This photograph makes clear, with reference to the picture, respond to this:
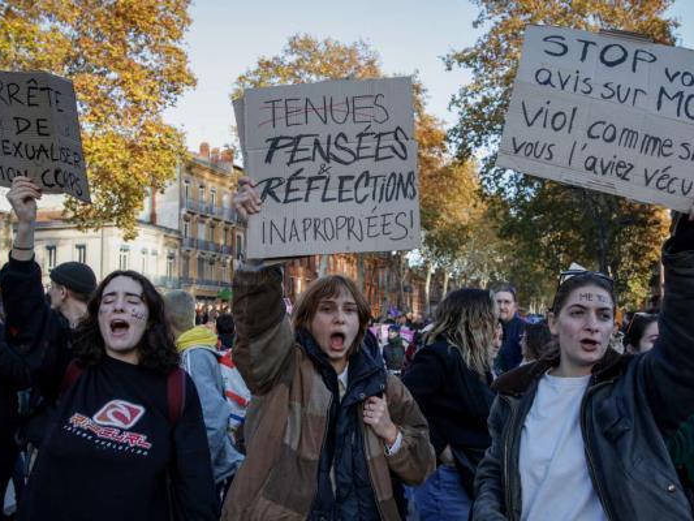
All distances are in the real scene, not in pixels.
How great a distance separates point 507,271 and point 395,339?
147ft

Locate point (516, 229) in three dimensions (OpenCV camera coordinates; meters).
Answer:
(6.31, -1.14, 31.34)

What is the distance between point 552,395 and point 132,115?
2201cm

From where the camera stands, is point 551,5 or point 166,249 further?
point 166,249

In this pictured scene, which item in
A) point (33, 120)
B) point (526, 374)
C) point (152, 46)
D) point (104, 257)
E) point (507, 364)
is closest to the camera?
point (526, 374)

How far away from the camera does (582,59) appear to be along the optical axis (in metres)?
3.26

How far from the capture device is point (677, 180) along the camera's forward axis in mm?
3000

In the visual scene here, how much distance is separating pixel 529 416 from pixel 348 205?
1.14 m

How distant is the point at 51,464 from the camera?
3134 millimetres

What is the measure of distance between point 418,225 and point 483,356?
1569 millimetres

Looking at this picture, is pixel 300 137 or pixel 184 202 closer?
pixel 300 137

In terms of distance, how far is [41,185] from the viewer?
425 cm

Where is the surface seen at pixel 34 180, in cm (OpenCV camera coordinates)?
(-159, -41, 430)

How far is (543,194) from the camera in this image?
101 feet

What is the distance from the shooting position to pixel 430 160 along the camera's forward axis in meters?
39.4

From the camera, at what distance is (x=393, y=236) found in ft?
11.3

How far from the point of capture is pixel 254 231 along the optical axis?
3.32 m

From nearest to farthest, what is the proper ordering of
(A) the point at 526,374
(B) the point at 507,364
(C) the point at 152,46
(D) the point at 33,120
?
(A) the point at 526,374 → (D) the point at 33,120 → (B) the point at 507,364 → (C) the point at 152,46

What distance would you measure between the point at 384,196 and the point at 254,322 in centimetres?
79

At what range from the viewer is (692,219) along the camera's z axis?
8.67 feet

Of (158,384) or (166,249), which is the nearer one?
(158,384)

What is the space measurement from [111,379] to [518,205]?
2893 cm

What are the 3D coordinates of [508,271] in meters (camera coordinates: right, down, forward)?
(11.70, 0.80, 60.91)
